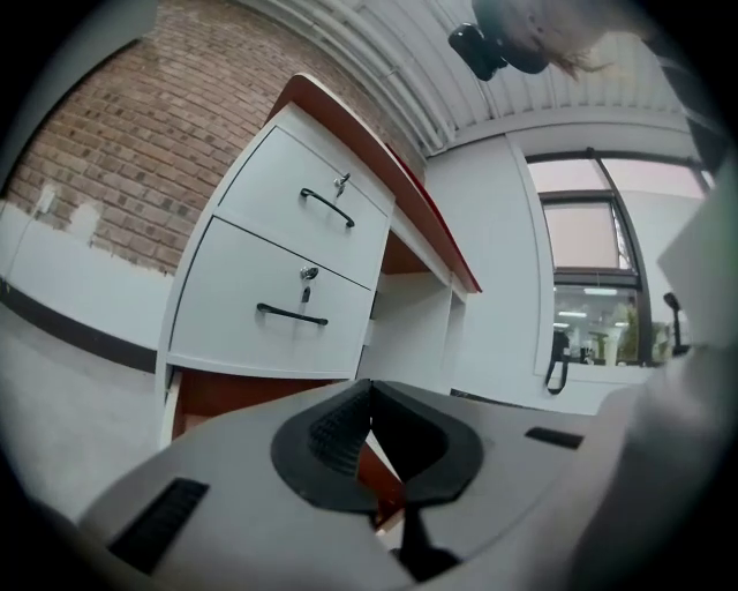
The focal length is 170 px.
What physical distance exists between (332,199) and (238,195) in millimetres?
160

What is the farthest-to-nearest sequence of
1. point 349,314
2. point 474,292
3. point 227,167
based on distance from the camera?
point 474,292 > point 227,167 > point 349,314

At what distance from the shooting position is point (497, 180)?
1256 mm

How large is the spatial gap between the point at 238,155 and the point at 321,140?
0.67 metres

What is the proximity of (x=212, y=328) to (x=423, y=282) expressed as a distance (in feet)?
2.79

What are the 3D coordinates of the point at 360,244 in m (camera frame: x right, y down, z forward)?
(-0.014, -0.104, 0.344)

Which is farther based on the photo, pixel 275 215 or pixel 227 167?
pixel 227 167

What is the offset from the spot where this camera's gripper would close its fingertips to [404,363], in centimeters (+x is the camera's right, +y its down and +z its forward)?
(17.0, 27.2, 69.0)

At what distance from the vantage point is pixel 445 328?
722mm

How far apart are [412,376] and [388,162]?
2.651 ft

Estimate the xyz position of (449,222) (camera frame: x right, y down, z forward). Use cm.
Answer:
(77.8, -69.8, 150.0)

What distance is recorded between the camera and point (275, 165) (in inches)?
8.32

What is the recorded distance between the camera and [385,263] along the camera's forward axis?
2.919 feet

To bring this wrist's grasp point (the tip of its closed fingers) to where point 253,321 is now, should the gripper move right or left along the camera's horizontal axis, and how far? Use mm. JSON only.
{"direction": "left", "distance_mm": 160}

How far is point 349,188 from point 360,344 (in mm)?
318

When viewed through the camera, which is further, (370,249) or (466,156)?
(466,156)

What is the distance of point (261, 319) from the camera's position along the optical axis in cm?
21.6

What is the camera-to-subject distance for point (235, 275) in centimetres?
19.1

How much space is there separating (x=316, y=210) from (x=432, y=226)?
0.39m

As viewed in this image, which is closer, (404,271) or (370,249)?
(370,249)

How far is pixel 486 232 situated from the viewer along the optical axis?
1.24m

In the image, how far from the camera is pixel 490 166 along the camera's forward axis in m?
1.33

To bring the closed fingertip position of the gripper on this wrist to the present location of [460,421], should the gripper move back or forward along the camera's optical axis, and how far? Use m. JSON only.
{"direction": "back", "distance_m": 0.058}

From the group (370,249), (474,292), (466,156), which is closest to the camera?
(370,249)

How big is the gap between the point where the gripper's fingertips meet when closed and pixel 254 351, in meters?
0.19

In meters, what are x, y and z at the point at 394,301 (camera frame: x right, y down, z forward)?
(0.152, 0.035, 0.951)

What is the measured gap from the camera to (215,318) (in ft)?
0.57
